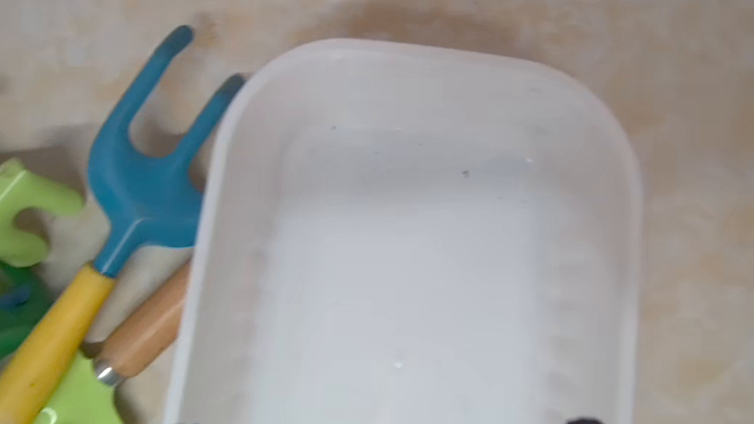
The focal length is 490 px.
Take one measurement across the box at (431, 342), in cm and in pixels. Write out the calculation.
Real size ≈ 16.6 cm
Opposite edges: (180, 330), (636, 353)
Size in pixels = √((636 - 180)² + (353 - 330)²) = 457 px
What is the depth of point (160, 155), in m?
0.27
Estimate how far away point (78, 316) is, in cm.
23.5
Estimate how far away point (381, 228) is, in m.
0.25
